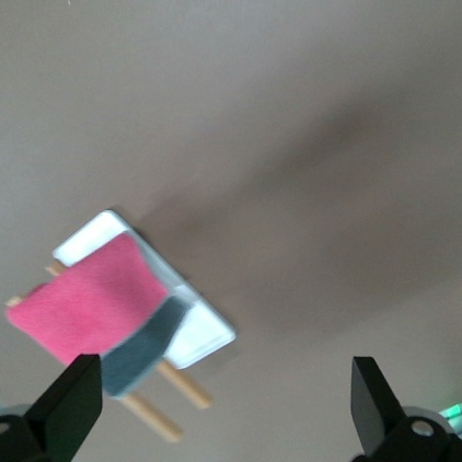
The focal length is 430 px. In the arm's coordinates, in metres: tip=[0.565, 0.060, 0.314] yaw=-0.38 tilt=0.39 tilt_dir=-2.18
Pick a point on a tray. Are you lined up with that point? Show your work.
Tray: at (199, 333)
Spot straight below the gripper: (272, 125)
Gap right in the picture ≈ -0.098 m
Gap up in the picture ≈ -0.289 m
Picture right, in the arm's axes = (cos(yaw), sin(yaw)) = (cos(-0.38), sin(-0.38)) = (0.929, -0.371)
Picture up, in the arm's axes = (-sin(yaw), cos(yaw)) = (0.371, 0.929)
Move = gap right × picture right + gap up × picture up = -0.098 × (0.929, -0.371) + (-0.289) × (0.371, 0.929) = (-0.198, -0.232) m
New position = tip + move = (0.565, 0.060) + (-0.198, -0.232) = (0.367, -0.172) m
Distance to move = √((-0.198)² + (-0.232)²) = 0.305 m
Lined up (within 0.02 m)? 0.305 ≥ 0.02, so no
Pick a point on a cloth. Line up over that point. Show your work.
Cloth: at (85, 303)
Spot straight below the gripper: (272, 125)
Gap right in the picture ≈ -0.184 m
Gap up in the picture ≈ -0.153 m
Picture right, in the arm's axes = (cos(yaw), sin(yaw)) = (cos(-0.38), sin(-0.38)) = (0.929, -0.371)
Picture up, in the arm's axes = (-sin(yaw), cos(yaw)) = (0.371, 0.929)
Move = gap right × picture right + gap up × picture up = -0.184 × (0.929, -0.371) + (-0.153) × (0.371, 0.929) = (-0.228, -0.074) m
New position = tip + move = (0.565, 0.060) + (-0.228, -0.074) = (0.337, -0.014) m
Distance to move = √((-0.228)² + (-0.074)²) = 0.240 m
Lined up before the move (within 0.02 m)? 0.240 ≥ 0.02, so no
